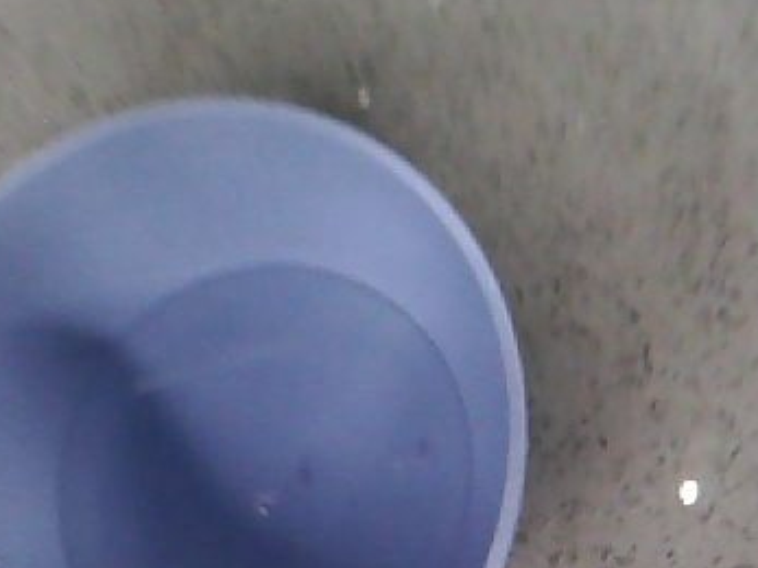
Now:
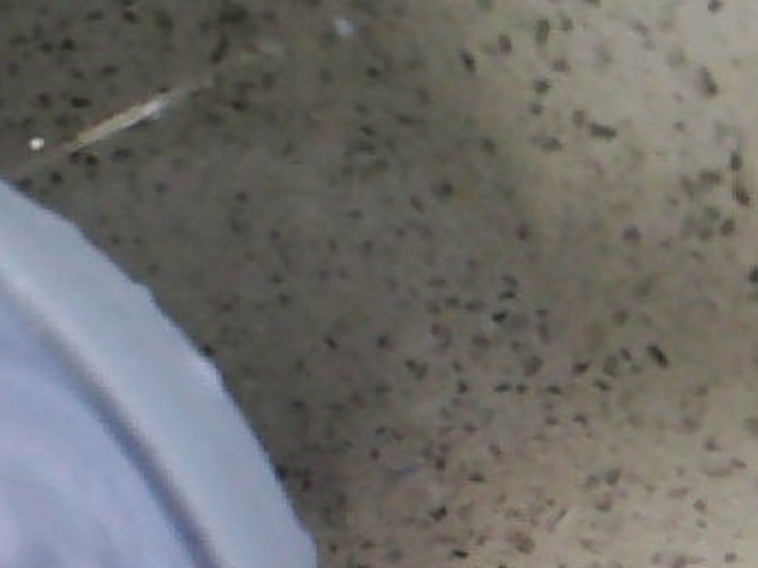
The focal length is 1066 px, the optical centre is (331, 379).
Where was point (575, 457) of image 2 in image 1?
[554, 495]
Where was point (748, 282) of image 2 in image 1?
[649, 411]
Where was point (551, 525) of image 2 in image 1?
[537, 532]
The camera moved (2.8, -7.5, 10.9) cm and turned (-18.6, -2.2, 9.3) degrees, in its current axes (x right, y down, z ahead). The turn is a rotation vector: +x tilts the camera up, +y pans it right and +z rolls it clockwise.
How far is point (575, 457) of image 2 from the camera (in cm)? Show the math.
In image 1: (554, 495)
Lens distortion: small
With the camera's turn undone = (554, 495) rotated by (18.6, 2.2, -9.3) degrees = (591, 103)
Shift in y = 103 - 457 = -354 px
Pixels from centre = 103 - 379 = -276 px
Depth = (focal length * move down - pixels from centre * move ahead) / shift = (1066 * (-7.5) - (-276) * 10.9) / (-354) = (-7995 - (-3008.4)) / (-354) = -4986.6 / (-354) = 14.1 cm
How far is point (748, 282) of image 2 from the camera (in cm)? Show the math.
In image 1: (649, 411)
Lens distortion: small
With the camera's turn undone = (649, 411) rotated by (18.6, 2.2, -9.3) degrees = (684, -5)
Shift in y = -5 - 282 = -287 px
Pixels from centre = -5 - 379 = -384 px
Depth = (focal length * move down - pixels from centre * move ahead) / shift = (1066 * (-7.5) - (-384) * 10.9) / (-287) = (-7995 - (-4185.6)) / (-287) = -3809.4 / (-287) = 13.3 cm
